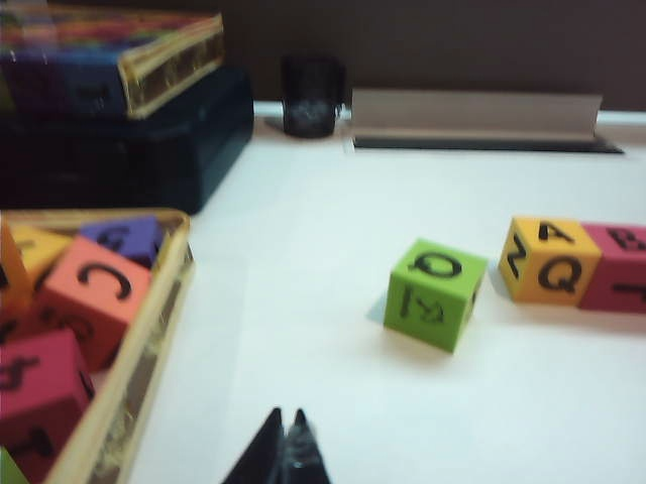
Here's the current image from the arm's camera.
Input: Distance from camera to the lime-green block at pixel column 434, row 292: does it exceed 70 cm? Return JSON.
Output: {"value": false}
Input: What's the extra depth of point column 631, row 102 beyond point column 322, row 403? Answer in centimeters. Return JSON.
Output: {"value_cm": 44.2}
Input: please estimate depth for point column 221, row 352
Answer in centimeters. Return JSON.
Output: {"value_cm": 30.1}
